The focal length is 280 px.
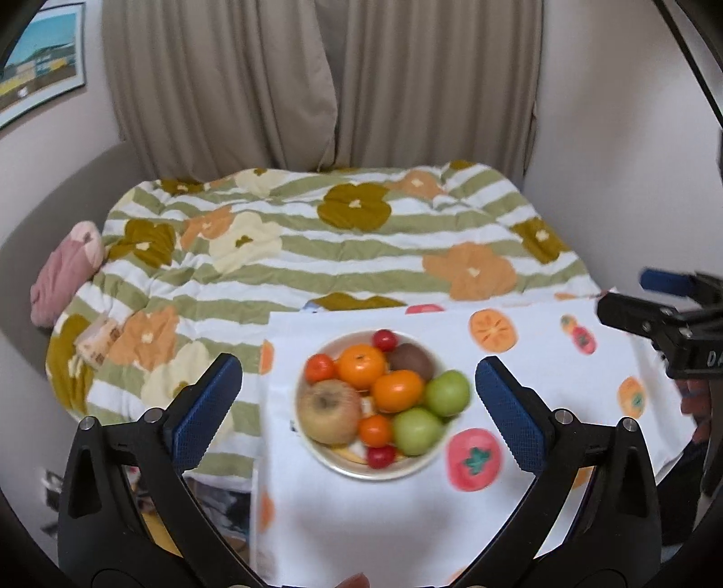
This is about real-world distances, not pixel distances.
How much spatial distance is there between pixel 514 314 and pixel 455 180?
2.830 feet

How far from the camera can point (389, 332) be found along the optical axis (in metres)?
0.353

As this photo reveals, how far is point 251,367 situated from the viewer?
57.1 cm

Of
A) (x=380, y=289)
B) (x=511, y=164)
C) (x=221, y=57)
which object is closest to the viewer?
(x=380, y=289)

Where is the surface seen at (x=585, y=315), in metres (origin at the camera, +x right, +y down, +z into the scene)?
(0.446, 0.077, 0.413)

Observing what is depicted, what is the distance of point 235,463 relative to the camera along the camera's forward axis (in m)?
0.479

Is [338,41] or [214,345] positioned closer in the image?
[214,345]

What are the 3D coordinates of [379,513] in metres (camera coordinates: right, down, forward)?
(0.021, 0.260, 0.223)

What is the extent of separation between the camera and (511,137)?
1173 mm

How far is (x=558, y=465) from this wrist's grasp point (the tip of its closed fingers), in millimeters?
101

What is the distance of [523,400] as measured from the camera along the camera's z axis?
0.076m

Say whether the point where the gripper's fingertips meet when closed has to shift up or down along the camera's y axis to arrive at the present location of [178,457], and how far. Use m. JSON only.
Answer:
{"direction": "down", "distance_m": 0.019}

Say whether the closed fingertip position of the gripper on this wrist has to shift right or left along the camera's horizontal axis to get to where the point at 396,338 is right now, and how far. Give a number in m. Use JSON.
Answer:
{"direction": "right", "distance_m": 0.047}

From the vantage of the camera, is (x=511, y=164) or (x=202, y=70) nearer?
(x=202, y=70)

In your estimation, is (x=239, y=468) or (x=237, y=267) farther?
(x=237, y=267)

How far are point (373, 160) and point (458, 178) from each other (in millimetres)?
420

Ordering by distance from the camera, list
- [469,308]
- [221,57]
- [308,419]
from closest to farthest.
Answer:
[308,419] → [469,308] → [221,57]

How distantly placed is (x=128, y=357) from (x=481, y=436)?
0.775 metres

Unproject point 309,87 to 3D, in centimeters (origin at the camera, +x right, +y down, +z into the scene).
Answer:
(-19.2, -72.5, 87.9)

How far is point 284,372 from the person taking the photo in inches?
14.02

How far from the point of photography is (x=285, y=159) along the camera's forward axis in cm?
118.0

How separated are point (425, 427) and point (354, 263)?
0.588 metres

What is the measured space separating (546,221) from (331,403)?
138.4 cm

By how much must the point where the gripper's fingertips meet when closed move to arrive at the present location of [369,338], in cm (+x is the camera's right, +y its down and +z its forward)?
(1.3, 4.8, 24.0)

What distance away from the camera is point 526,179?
1273 millimetres

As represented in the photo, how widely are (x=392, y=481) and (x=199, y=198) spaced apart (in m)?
1.267

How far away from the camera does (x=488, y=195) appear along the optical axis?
1.024 meters
